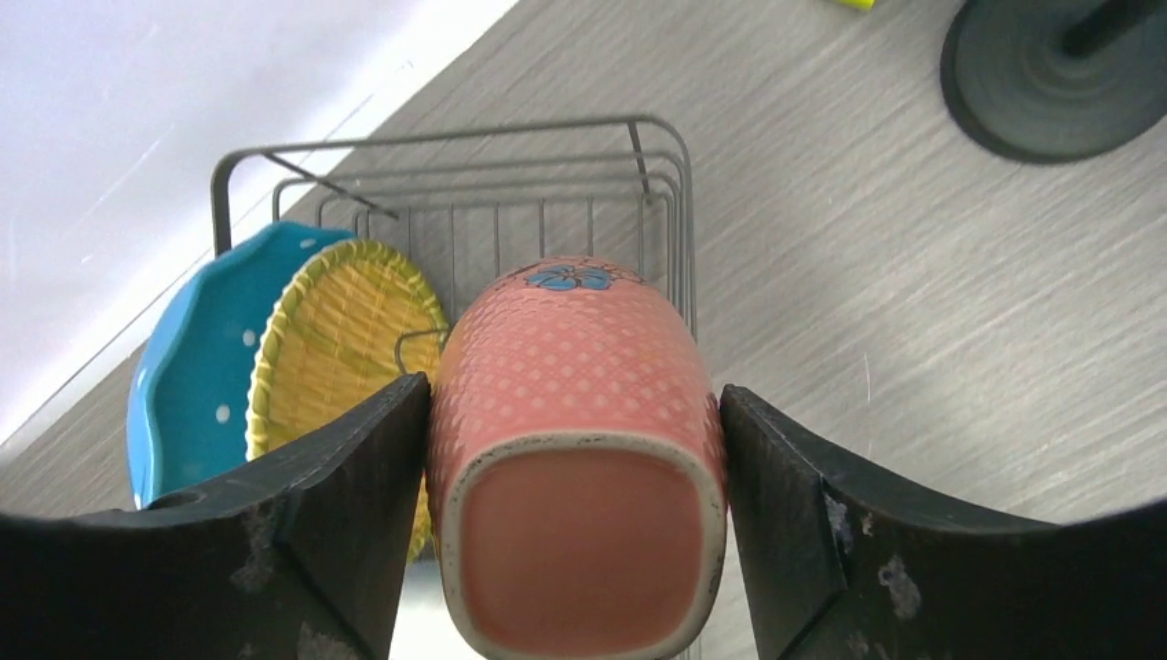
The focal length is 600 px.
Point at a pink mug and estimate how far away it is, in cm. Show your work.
Position in the image: (577, 450)
Endpoints: (430, 457), (723, 457)
Span in the image = 723 - 430 = 293 px
True span: about 6.5 cm
Depth = focal length * true span / span in the image = 600 * 6.5 / 293 = 13.3 cm
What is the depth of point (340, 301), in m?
0.289
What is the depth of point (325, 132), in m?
0.418
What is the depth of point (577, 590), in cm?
12.7
